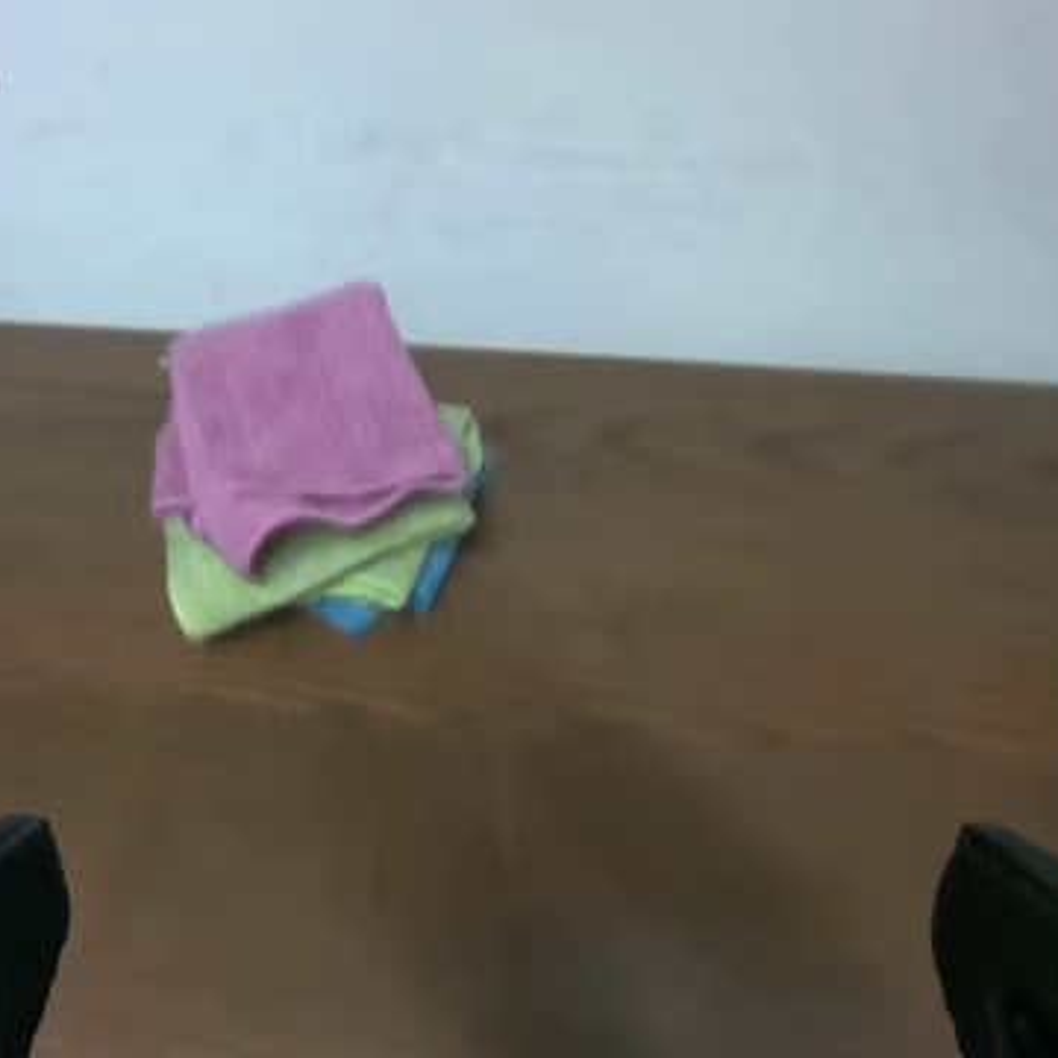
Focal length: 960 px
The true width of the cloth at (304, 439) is 148mm.
